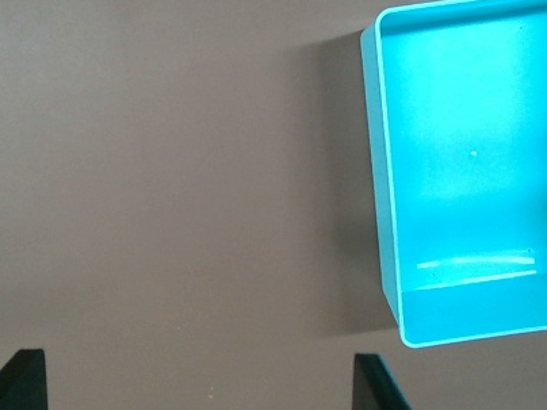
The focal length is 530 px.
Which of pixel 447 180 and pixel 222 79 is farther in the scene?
pixel 447 180

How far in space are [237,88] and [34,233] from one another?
0.920 feet

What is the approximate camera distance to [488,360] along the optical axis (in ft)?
2.148

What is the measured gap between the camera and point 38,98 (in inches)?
21.24

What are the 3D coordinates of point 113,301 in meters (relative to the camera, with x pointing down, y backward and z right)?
(0.111, -0.604, -0.187)

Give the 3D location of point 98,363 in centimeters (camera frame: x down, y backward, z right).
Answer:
(18.8, -62.3, -20.9)

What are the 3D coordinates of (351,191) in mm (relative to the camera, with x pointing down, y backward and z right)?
(-16, -590, 86)

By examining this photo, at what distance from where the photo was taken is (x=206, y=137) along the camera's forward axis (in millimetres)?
563

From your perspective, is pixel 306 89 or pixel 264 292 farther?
pixel 264 292

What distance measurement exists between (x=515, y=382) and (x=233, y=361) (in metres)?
0.342

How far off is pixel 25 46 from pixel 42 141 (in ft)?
0.333

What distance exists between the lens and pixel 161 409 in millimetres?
644

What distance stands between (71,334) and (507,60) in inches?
22.75

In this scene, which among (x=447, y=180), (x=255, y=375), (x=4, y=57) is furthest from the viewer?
(x=255, y=375)

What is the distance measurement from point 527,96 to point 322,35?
0.232 metres

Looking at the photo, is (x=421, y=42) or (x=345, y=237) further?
(x=345, y=237)

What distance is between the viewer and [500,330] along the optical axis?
1.803 feet

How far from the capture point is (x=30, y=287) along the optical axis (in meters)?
0.593

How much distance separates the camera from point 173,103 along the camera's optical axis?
0.552m

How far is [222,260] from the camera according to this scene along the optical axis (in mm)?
600

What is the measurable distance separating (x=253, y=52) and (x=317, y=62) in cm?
6.8

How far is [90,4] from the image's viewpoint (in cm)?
51.9

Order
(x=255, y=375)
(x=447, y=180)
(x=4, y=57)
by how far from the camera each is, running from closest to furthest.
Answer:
1. (x=4, y=57)
2. (x=447, y=180)
3. (x=255, y=375)
